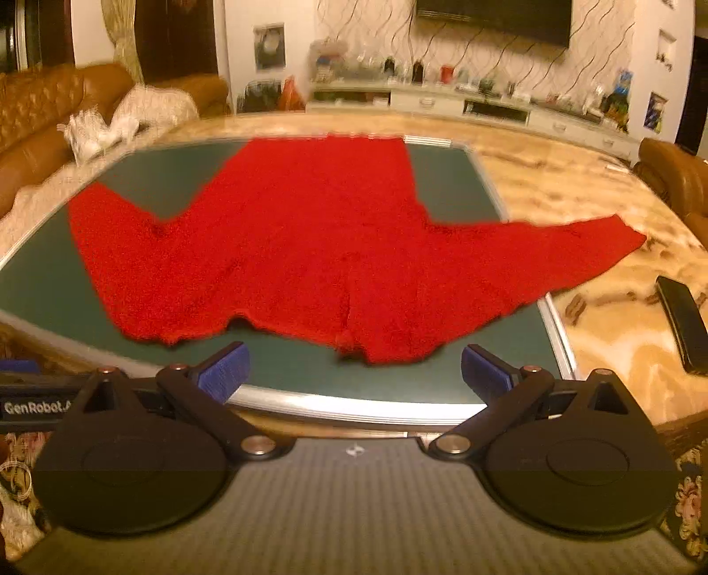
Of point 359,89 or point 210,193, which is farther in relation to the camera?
point 359,89

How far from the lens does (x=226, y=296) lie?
0.313 meters

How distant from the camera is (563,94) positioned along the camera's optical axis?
1.800 meters

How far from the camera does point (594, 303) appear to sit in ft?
1.033

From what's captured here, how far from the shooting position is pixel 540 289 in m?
0.312

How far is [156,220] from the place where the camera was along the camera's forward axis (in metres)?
0.420

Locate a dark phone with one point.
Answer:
[682, 322]

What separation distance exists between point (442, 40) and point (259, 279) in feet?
7.424

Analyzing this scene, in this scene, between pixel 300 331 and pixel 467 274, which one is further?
pixel 467 274

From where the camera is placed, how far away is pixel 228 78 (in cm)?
207.9

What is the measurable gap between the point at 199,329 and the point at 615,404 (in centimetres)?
31.1

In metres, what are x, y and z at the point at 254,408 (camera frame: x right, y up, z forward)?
(-0.077, -0.105, 0.228)

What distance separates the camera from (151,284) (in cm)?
32.8

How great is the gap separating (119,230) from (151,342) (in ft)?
0.823

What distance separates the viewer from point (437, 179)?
0.507 m

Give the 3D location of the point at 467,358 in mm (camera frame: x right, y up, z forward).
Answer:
(43, -33, 119)

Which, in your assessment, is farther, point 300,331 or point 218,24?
point 218,24

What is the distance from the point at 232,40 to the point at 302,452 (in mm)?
2678
